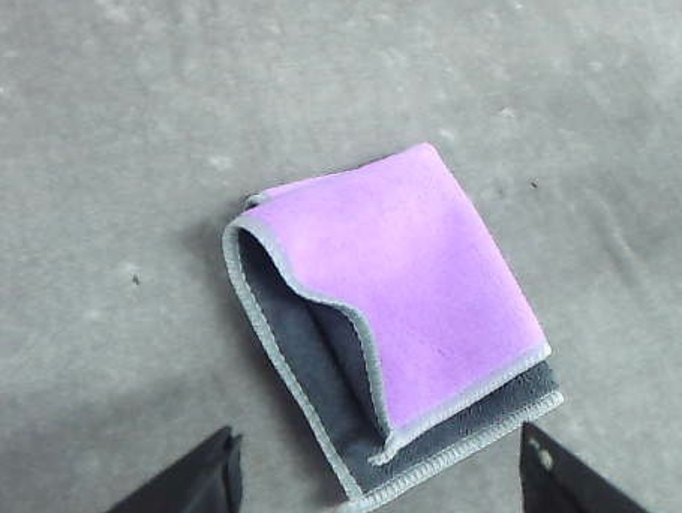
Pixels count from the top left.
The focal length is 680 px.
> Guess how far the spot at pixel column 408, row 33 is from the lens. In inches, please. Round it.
16
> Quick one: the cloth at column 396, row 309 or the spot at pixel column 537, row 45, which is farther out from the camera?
spot at pixel column 537, row 45
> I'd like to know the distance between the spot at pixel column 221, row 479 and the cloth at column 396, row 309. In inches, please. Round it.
7
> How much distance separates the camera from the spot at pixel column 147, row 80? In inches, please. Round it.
13
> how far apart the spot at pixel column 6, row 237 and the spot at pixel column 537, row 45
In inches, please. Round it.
13
